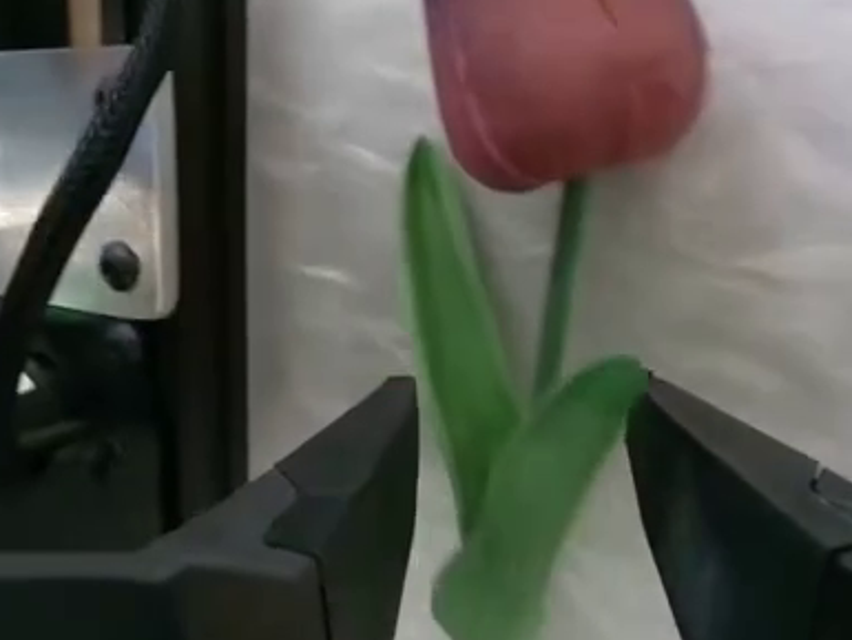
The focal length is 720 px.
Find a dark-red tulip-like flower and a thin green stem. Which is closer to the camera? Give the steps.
Dark-red tulip-like flower: pixel (558, 12), depth ~ 9.8 cm
Thin green stem: pixel (549, 337), depth ~ 14.1 cm
Compare the depths: 9.8 < 14.1
Answer: dark-red tulip-like flower
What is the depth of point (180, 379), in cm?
14.8
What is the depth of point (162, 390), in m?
0.148
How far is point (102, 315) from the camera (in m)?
0.145
